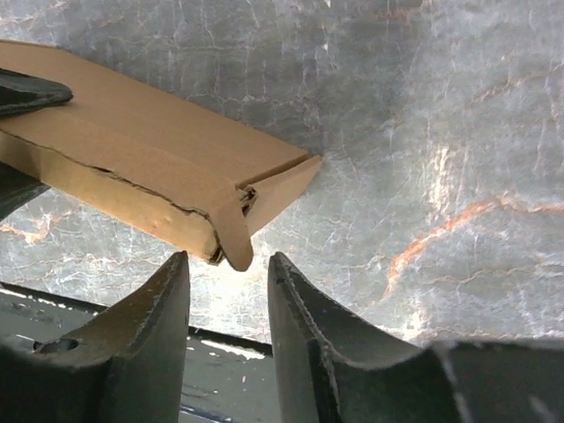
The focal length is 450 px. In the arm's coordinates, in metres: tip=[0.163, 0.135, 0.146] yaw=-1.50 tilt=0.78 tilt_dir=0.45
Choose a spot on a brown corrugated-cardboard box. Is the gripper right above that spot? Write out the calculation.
Brown corrugated-cardboard box: at (175, 168)
Spot straight below the gripper: (229, 259)
Error right in the picture ~ -0.021 m
Error up in the picture ~ 0.031 m
Picture right, in the arm's axes = (cos(yaw), sin(yaw)) = (cos(-1.50), sin(-1.50)) = (0.071, -0.997)
Picture up, in the arm's axes = (-sin(yaw), cos(yaw)) = (0.997, 0.071)
Move = error right * picture right + error up * picture up = -0.021 * (0.071, -0.997) + 0.031 * (0.997, 0.071) = (0.029, 0.023) m
New position = tip + move = (0.163, 0.135) + (0.029, 0.023) = (0.192, 0.158) m
Distance to move = sqrt(0.029**2 + 0.023**2) = 0.037 m
Lined up (within 0.02 m)? 0.037 >= 0.02, so no
